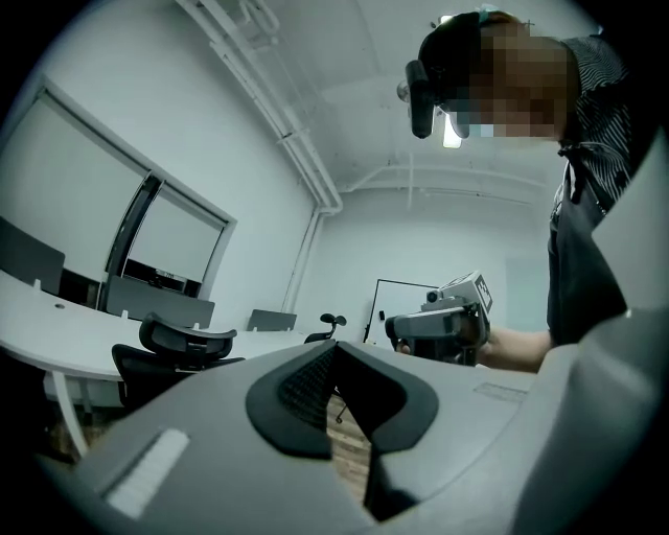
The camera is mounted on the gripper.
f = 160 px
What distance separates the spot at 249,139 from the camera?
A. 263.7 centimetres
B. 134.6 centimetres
B.
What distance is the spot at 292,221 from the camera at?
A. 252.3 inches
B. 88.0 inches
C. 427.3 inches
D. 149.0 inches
B.
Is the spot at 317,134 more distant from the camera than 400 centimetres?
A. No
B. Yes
A.
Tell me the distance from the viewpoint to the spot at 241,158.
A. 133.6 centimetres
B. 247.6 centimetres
A.
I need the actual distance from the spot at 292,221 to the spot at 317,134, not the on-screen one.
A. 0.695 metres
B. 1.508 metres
B.
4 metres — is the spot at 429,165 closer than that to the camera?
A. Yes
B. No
A.
